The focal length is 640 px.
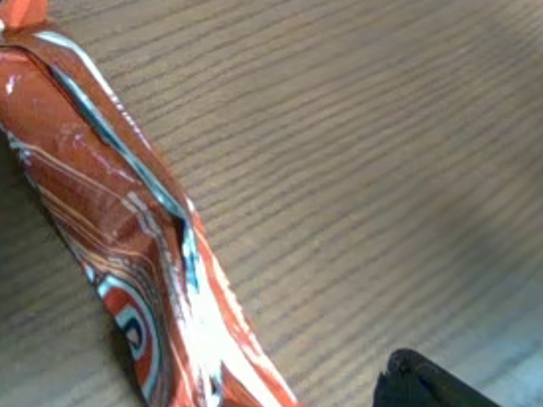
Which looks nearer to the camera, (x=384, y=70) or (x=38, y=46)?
(x=38, y=46)

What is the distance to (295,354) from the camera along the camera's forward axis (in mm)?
189

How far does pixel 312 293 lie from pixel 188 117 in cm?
6.3

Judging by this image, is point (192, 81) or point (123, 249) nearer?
point (123, 249)

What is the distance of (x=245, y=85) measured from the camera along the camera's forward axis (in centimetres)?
19.7

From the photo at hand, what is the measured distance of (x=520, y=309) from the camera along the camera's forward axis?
248mm

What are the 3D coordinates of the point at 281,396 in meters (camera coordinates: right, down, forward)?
(0.002, 0.046, 0.162)

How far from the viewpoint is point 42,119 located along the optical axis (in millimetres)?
125

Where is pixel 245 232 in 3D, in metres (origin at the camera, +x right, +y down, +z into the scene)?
(-0.008, 0.008, 0.187)

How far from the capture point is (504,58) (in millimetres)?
275

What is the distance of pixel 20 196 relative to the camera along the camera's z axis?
151mm

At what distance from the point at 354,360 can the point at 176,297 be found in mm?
83

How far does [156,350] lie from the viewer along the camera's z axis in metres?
0.144

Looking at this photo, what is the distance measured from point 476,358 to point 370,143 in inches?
3.08

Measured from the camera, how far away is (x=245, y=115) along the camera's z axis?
195mm

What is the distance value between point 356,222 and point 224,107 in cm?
5.6

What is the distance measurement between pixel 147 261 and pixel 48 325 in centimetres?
3.3

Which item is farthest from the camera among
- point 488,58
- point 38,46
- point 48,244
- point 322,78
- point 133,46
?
point 488,58

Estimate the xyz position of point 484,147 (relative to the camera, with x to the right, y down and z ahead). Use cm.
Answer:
(7.7, -2.1, 25.6)

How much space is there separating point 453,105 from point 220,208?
0.111m

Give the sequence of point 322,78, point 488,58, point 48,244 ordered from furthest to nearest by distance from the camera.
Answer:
1. point 488,58
2. point 322,78
3. point 48,244

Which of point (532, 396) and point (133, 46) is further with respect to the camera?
point (532, 396)

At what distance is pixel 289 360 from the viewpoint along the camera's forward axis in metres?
0.188
